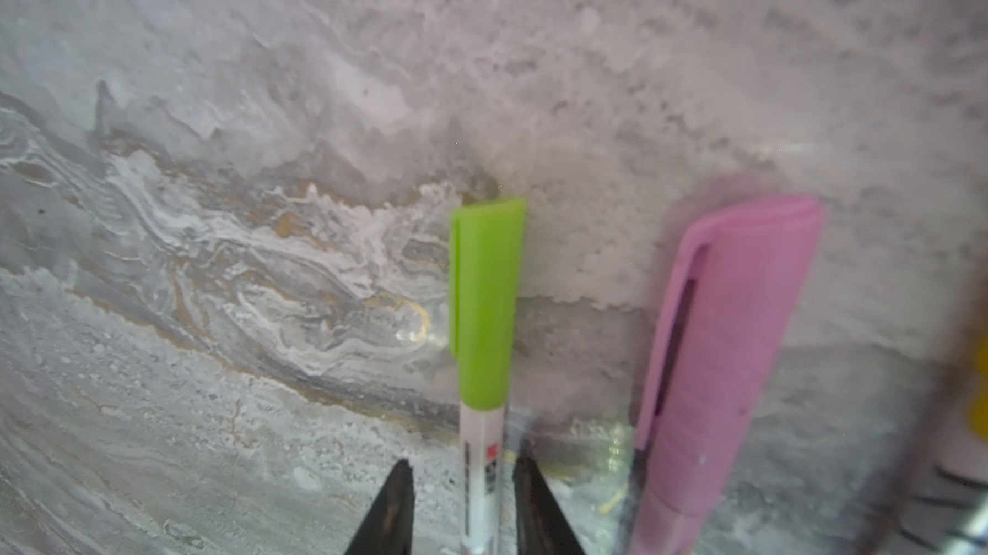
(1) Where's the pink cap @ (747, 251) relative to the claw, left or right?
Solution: right
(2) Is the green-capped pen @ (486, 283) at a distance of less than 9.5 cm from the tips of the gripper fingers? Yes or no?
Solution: yes
